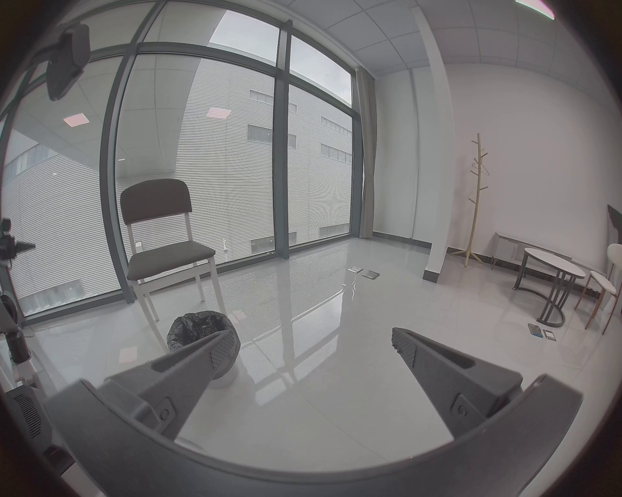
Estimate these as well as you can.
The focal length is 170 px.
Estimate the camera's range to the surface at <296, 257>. about 6.1 ft
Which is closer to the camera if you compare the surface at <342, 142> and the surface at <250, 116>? the surface at <250, 116>
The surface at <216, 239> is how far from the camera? about 4.6 ft
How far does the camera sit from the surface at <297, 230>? about 6.6 ft
